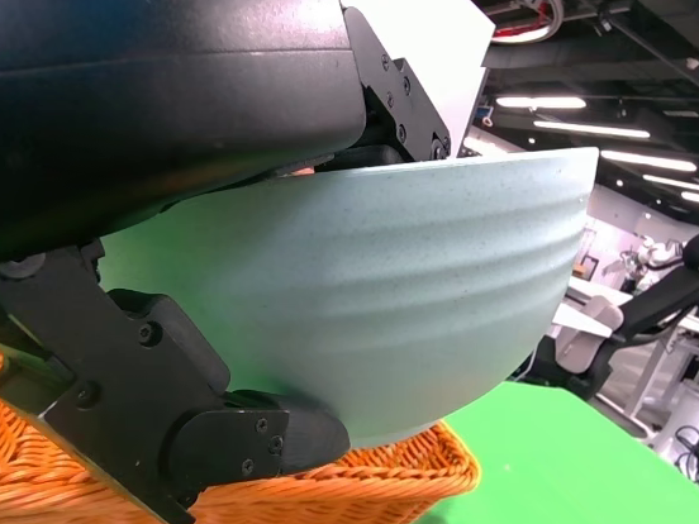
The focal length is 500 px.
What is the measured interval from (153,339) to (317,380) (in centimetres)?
3.8

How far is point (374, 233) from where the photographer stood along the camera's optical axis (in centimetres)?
8.9

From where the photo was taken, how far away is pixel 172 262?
0.098 meters

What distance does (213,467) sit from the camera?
0.078 metres

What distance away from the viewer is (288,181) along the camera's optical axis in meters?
0.087

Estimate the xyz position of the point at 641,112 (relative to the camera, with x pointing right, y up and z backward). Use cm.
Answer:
(362.0, 186.4, -591.6)

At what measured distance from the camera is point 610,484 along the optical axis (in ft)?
1.679

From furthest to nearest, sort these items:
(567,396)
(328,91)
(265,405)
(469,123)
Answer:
(469,123) > (567,396) > (265,405) > (328,91)

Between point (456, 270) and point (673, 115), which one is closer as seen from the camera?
point (456, 270)

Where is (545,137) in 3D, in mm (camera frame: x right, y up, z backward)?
(2581, 1645, -6392)

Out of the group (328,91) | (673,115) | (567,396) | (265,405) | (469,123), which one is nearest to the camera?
(328,91)

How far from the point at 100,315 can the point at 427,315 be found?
0.056 meters

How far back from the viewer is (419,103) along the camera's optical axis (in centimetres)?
11.1

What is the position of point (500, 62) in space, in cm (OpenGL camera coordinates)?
(193.0, 254.2, -621.5)

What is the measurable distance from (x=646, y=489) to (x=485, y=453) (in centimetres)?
20.4

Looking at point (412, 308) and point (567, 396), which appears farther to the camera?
point (567, 396)

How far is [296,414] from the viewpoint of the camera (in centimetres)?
9.4

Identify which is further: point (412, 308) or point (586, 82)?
point (586, 82)

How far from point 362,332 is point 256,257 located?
25 millimetres

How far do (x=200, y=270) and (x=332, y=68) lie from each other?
48 mm

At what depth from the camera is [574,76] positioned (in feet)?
19.471

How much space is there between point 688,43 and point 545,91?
175.7 cm

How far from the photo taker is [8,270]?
0.056 m
